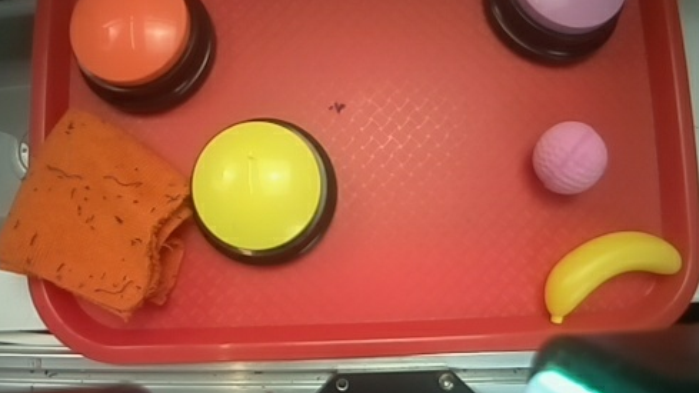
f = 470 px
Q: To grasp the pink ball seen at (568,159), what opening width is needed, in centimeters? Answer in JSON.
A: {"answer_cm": 4.1}
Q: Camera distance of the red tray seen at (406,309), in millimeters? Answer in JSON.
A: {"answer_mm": 297}
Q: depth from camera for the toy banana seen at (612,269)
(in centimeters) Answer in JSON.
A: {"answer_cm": 28.0}
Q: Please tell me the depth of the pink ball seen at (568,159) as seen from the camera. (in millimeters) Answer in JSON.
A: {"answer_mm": 261}
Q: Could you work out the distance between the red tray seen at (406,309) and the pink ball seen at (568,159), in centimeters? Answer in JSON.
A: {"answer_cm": 12.9}
